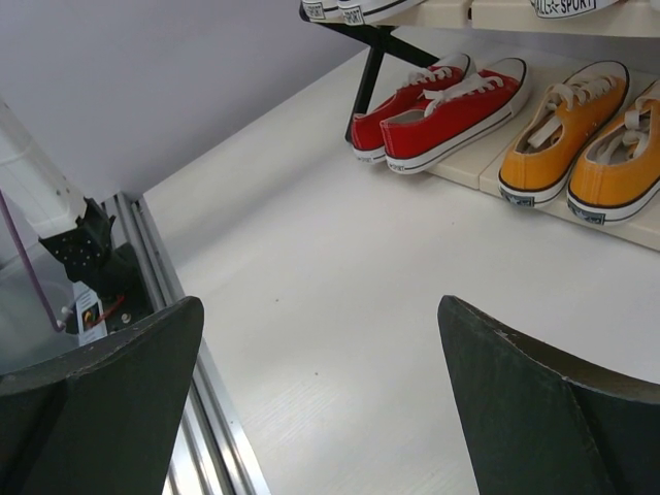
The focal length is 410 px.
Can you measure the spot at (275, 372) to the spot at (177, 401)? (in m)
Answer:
approximately 0.343 metres
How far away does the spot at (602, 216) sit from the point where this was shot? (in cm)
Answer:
approximately 38.7 centimetres
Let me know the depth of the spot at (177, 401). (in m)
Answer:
approximately 0.123 metres
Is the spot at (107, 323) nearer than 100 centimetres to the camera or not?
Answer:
yes
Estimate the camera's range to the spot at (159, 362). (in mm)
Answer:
approximately 109 millimetres
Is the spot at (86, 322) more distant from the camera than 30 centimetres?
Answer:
yes
